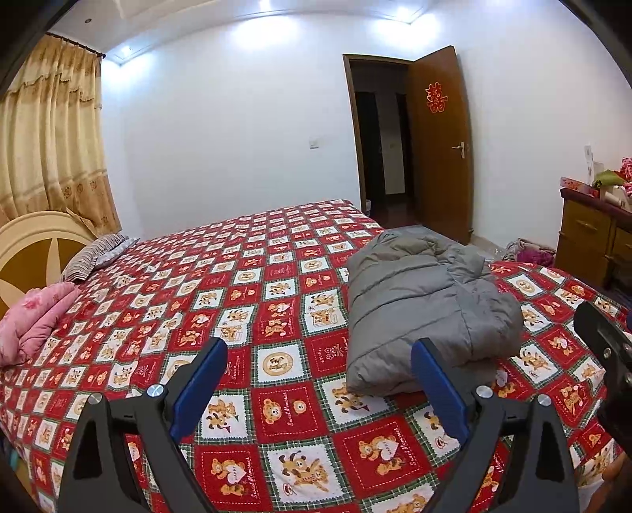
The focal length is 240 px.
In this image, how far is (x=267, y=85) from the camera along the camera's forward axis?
1.82 metres

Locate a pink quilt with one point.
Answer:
(30, 322)

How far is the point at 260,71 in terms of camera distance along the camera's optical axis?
1727mm

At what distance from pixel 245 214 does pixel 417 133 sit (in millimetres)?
2120

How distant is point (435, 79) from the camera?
63.63 inches

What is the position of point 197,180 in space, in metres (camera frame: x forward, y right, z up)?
(2.086, -1.212, 0.906)

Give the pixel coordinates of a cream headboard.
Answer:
(28, 249)

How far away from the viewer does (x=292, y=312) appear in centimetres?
49.2

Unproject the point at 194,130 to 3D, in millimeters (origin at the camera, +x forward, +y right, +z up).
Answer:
(1867, -1231, 1396)

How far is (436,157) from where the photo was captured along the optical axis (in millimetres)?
2133

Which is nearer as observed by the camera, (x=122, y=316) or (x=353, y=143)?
(x=122, y=316)

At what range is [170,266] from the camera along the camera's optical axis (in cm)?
84.8

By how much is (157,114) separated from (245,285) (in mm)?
2450

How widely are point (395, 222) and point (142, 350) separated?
2967 mm

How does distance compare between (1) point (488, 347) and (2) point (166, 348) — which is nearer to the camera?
(1) point (488, 347)

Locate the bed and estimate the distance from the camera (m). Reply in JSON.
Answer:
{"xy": [245, 276], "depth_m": 0.661}

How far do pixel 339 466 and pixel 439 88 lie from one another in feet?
8.89

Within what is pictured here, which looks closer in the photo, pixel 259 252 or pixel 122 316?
pixel 122 316

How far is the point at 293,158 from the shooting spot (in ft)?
7.19

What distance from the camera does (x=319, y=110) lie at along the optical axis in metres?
2.02
